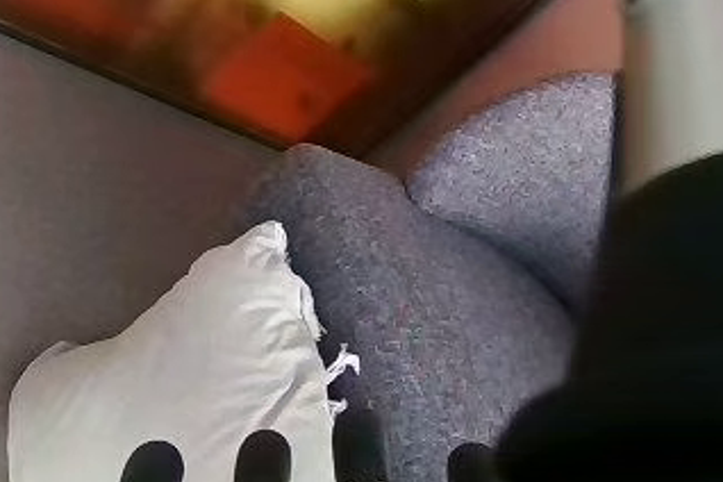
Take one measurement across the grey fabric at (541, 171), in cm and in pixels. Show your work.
True size ~ 26.1 cm
Opposite edges: (492, 244), (608, 73)
Size in the image = sqrt((608 - 492)**2 + (244 - 73)**2) = 207 px
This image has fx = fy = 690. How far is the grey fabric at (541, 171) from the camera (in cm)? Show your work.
Depth = focal length * true size / size in the image = 690 * 26.1 / 207 = 87.0 cm
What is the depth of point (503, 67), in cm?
145.7
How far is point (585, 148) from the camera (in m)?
0.899
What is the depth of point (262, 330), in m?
0.631
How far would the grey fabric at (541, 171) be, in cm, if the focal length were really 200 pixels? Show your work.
Depth = focal length * true size / size in the image = 200 * 26.1 / 207 = 25.2 cm
